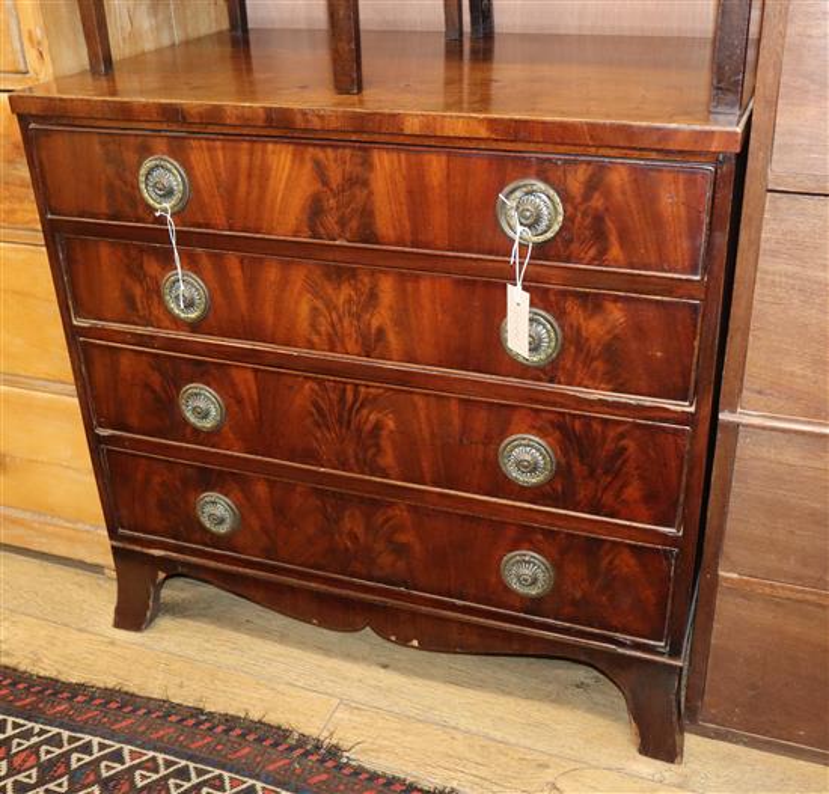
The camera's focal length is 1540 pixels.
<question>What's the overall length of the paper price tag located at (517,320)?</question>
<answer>0.09 m</answer>
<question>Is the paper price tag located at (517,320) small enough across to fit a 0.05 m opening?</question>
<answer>yes</answer>
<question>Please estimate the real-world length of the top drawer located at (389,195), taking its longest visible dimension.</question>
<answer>0.81 m</answer>
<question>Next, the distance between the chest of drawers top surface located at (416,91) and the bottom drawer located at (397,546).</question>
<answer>0.63 m</answer>
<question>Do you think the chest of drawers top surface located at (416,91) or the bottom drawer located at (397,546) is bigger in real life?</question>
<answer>the chest of drawers top surface</answer>
